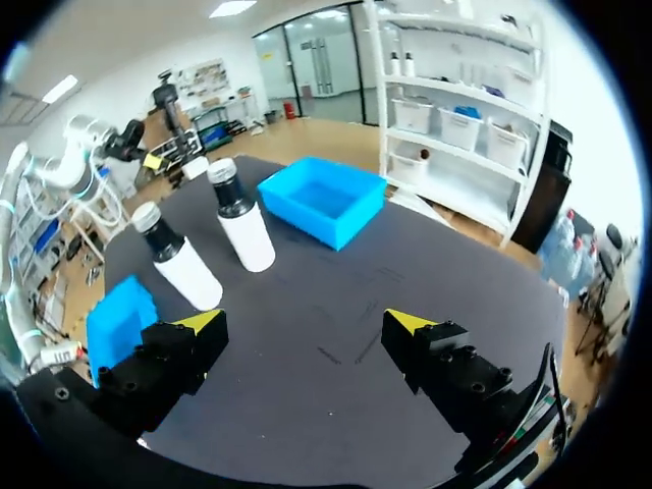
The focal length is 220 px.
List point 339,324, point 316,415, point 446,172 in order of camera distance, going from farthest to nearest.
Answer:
point 446,172
point 339,324
point 316,415

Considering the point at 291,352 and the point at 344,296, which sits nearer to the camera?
the point at 291,352

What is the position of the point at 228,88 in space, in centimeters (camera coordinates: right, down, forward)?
(-177.5, -312.1, 339.8)

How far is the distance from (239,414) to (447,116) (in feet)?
5.040

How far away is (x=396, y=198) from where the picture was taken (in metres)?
1.483

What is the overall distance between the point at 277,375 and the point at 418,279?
259mm

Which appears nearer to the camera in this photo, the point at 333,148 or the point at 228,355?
the point at 228,355

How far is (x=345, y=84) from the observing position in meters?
2.941

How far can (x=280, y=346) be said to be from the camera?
27.3 cm

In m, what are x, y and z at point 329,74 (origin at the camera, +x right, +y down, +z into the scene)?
(0.263, -2.879, 2.976)

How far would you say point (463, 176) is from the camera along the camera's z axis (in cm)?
148.7

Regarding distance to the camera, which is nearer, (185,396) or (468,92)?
(185,396)

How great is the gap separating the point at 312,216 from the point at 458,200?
1449 mm

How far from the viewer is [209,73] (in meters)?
2.929

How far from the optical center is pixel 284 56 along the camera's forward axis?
10.198 feet

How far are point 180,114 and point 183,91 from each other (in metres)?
0.805

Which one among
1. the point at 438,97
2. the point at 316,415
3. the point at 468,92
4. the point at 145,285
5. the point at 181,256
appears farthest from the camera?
the point at 438,97

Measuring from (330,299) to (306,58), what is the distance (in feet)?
14.191

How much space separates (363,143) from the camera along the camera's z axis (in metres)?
2.631

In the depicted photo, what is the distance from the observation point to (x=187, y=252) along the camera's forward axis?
0.842 feet

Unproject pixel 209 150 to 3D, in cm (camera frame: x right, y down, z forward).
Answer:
(-186.9, -157.5, 328.0)

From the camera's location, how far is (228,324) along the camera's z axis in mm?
303

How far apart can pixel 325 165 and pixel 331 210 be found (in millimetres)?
118
